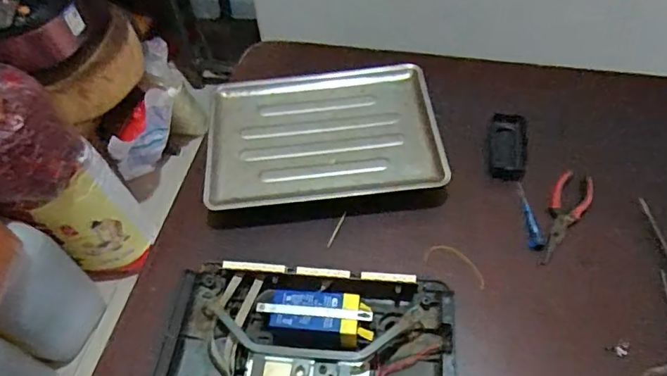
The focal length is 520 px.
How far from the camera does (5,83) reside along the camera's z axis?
3.893 feet

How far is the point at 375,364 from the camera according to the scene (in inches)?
22.95

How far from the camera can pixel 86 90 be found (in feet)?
4.398

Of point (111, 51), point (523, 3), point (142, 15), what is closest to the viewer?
point (111, 51)

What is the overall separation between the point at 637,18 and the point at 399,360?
1.587 metres

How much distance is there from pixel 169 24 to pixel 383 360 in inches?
70.27

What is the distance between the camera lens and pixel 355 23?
4.810 ft

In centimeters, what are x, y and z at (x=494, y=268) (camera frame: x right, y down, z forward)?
(20.8, 10.4, 66.9)

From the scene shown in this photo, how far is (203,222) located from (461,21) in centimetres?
119.7

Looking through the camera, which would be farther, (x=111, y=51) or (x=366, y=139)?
(x=111, y=51)

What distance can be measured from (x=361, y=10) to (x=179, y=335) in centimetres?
112.6

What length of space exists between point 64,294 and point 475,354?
3.495 ft

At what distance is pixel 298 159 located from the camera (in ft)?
2.508

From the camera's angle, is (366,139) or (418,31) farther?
(418,31)

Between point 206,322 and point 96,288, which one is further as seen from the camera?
point 96,288

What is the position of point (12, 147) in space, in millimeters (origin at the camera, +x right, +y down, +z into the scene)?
(-673, -85, 1080)

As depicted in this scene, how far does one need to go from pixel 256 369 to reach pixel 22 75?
1044 mm

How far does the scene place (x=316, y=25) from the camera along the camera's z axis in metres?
1.428

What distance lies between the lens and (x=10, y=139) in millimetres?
1065

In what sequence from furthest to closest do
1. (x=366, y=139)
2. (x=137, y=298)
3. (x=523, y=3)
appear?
1. (x=523, y=3)
2. (x=366, y=139)
3. (x=137, y=298)

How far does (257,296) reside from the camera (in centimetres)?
62.8

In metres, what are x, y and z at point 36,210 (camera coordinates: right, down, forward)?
(-0.691, 0.052, 1.199)

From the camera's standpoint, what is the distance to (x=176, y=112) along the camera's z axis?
5.630 feet
